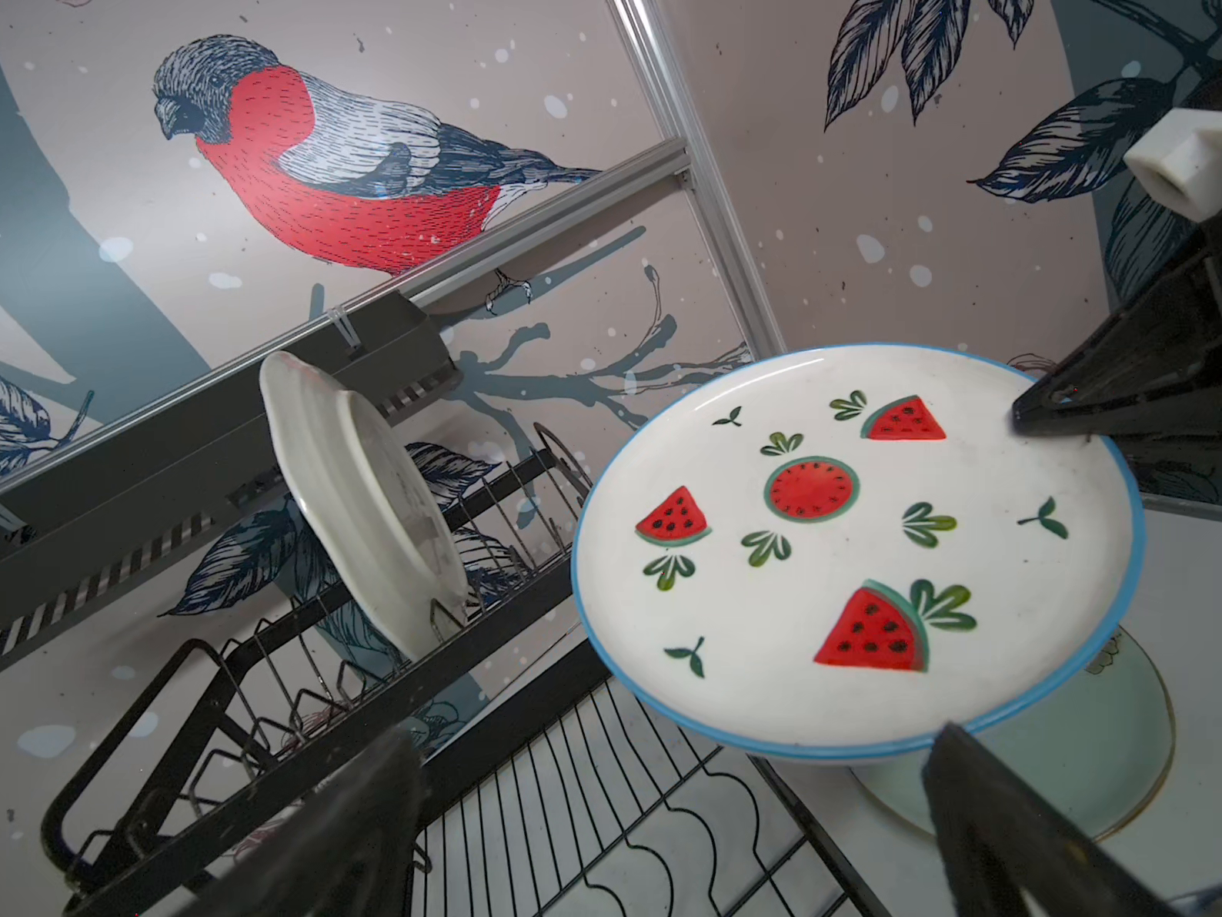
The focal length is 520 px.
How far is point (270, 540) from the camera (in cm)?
53.5
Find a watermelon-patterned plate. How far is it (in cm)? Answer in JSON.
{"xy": [853, 569], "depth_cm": 19.2}
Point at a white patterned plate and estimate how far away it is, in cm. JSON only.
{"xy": [355, 483], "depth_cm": 24.3}
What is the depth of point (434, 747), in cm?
62.7
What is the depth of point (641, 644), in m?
0.190
